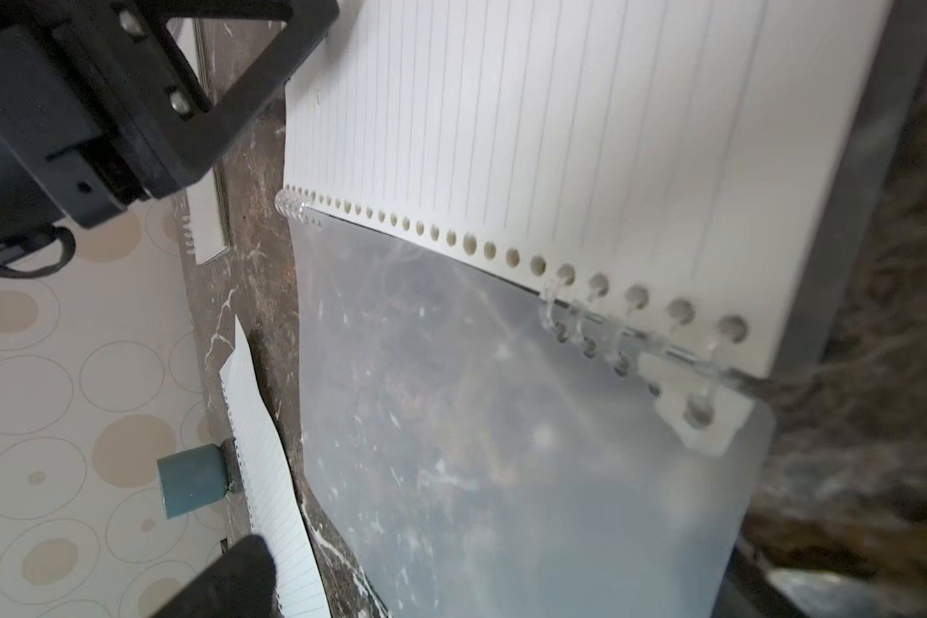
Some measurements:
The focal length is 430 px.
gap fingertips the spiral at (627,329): 6cm
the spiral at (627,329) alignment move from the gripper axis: right 4cm; up 4cm
